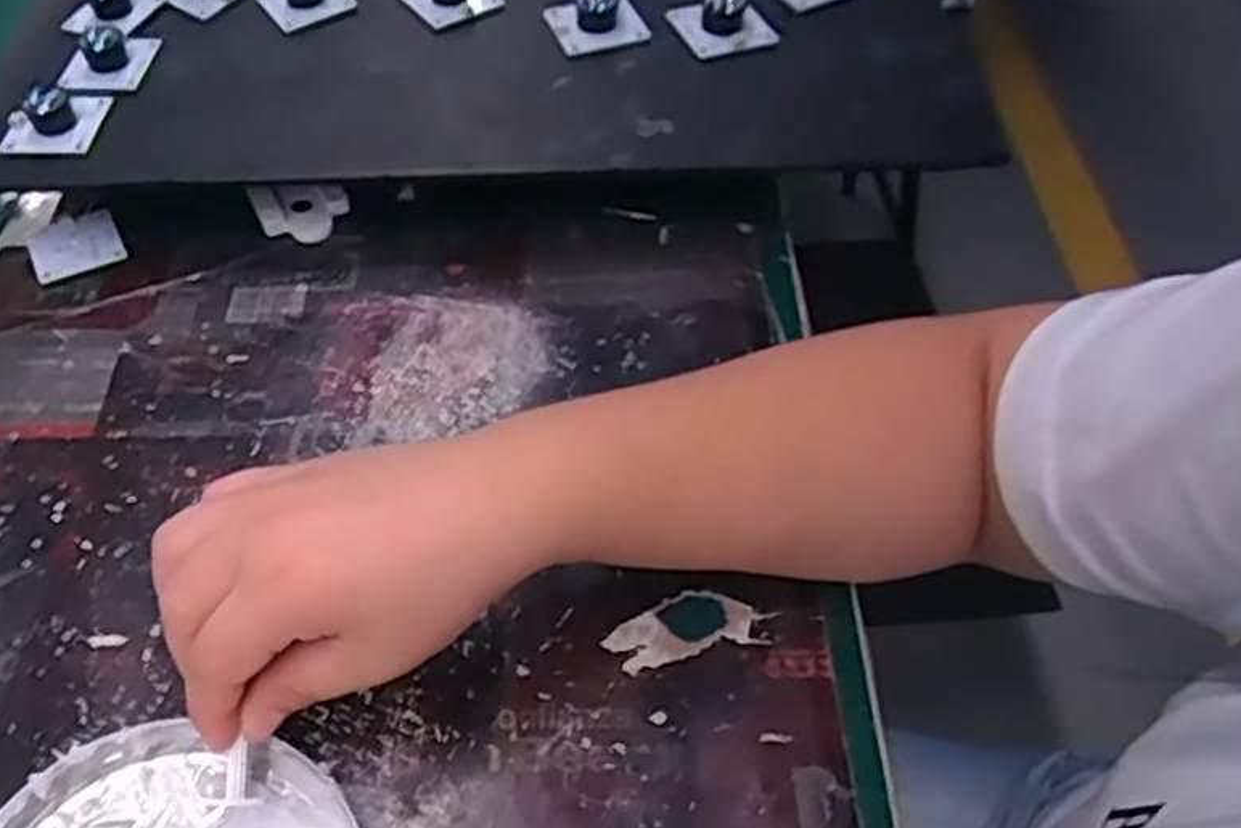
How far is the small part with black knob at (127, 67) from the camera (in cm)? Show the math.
Edges: (58, 86), (162, 42)
True span ≈ 5.7 cm
Span in the image = √((162 − 58)² + (86 − 42)²) = 113 px
Focal length ≈ 960 px
Depth = focal length × true span / span in the image = 960 × 5.7 / 113 = 48.4 cm
